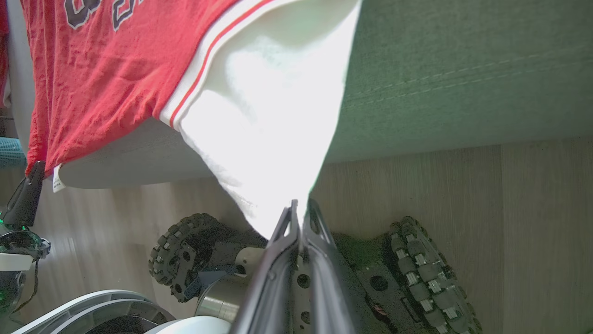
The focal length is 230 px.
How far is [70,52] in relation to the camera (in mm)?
232

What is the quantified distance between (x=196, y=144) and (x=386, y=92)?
0.125 meters

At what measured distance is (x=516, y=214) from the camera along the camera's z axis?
0.315 metres

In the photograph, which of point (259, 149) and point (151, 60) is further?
point (151, 60)

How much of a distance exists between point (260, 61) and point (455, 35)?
0.102m

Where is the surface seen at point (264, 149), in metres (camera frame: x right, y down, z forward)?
(-0.019, -0.010, 0.136)

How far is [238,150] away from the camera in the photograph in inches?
5.66

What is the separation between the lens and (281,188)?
12.3 centimetres

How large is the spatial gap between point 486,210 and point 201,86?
40.4cm

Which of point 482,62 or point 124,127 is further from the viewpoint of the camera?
point 124,127

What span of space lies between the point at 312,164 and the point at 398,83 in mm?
70

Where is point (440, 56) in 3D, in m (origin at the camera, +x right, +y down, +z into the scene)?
(0.075, -0.057, 0.117)

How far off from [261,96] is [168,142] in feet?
0.503

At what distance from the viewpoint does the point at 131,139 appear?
0.262 meters

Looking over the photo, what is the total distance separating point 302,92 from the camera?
4.95 inches

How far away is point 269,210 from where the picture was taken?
4.87 inches

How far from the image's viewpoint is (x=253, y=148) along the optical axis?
0.140 m

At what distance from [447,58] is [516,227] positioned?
0.341m

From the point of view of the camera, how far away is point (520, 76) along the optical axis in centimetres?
11.2

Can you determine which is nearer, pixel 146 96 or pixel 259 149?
pixel 259 149

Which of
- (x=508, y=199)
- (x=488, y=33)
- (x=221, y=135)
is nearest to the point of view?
(x=488, y=33)

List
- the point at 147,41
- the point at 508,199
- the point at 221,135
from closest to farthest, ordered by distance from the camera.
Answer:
the point at 221,135, the point at 147,41, the point at 508,199

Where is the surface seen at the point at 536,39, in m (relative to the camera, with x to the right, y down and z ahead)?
(0.110, -0.058, 0.098)
